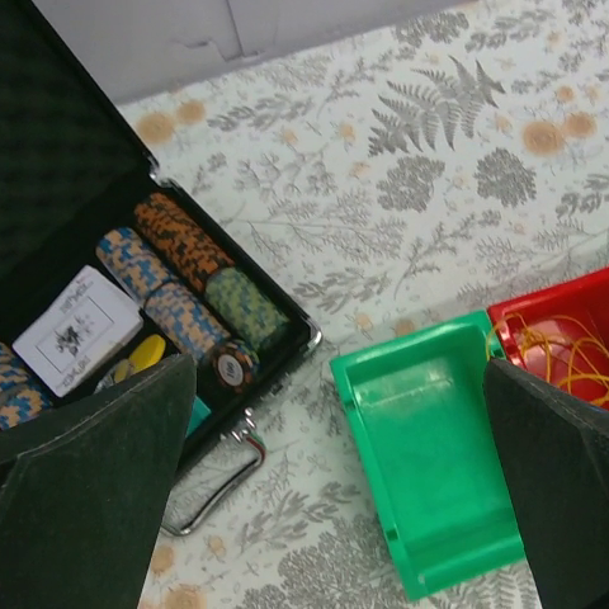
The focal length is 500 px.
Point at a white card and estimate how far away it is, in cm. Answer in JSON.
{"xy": [93, 320], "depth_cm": 41.9}
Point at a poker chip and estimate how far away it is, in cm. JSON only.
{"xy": [169, 229], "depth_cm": 41.9}
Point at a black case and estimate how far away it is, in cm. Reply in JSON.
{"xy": [51, 170], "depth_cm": 38.9}
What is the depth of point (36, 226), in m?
0.410
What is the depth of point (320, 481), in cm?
40.9
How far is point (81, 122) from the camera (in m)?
0.382
